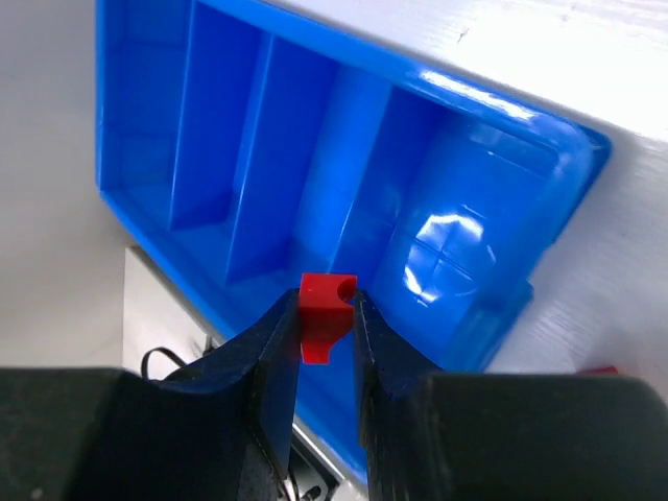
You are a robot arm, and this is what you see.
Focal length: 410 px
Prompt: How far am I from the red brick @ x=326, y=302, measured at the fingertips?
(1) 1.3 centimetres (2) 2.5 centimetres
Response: 1

